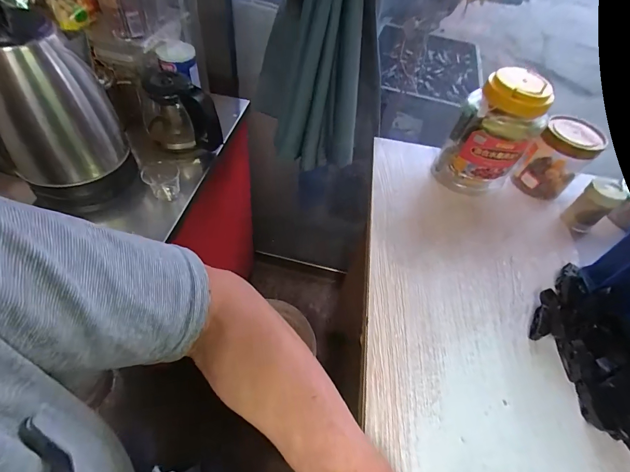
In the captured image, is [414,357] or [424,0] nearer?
[414,357]

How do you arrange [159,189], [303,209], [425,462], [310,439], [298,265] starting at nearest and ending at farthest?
1. [310,439]
2. [425,462]
3. [159,189]
4. [303,209]
5. [298,265]

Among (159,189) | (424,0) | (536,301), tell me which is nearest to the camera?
(536,301)

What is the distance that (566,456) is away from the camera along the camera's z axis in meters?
0.32

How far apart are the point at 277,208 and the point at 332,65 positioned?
1.807ft

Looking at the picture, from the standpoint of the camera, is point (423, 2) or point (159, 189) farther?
point (423, 2)

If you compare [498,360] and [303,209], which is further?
[303,209]

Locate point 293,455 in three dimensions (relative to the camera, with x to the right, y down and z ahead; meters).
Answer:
(-0.017, 0.171, 0.264)

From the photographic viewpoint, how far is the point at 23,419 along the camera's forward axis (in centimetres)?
19.5

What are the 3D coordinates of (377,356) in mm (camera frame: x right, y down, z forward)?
(67, 130, 363)

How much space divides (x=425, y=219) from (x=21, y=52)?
0.54 meters

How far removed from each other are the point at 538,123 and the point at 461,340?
300 mm

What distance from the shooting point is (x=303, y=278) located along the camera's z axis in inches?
50.61

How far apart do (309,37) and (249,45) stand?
1.923 ft

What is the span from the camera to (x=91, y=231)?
9.03 inches

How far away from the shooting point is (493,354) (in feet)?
1.25

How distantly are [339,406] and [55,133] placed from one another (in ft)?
1.60

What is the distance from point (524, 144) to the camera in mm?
474

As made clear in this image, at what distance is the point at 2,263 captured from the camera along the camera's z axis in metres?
0.17

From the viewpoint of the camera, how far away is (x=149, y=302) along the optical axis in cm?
24.1

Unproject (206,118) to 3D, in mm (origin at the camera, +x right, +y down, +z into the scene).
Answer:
(-184, -200, 572)

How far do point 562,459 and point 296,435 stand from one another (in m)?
0.26

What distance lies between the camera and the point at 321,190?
110.1cm
